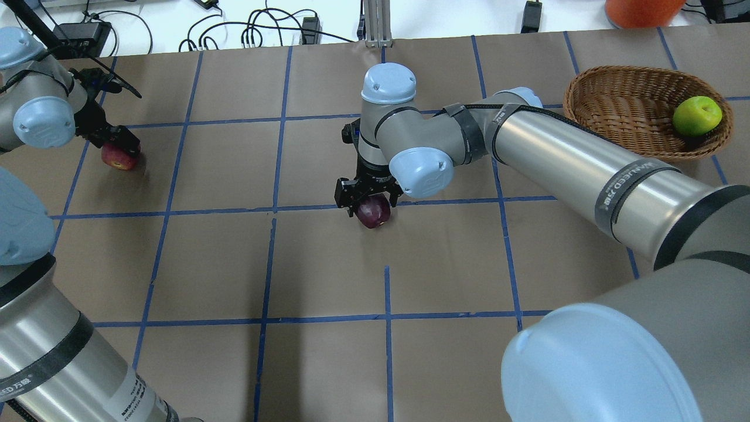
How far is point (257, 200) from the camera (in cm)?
90.7
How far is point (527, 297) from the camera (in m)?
0.790
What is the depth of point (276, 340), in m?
0.775
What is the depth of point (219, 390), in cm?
74.5
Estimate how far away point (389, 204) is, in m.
0.841
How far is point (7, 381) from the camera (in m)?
0.362
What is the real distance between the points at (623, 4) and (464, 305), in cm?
94.1
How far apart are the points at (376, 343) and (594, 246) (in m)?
0.477
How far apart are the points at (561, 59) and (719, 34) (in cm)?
40.9
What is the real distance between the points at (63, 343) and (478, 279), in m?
0.649
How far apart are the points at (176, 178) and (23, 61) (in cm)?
35.4
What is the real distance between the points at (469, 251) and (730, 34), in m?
0.892
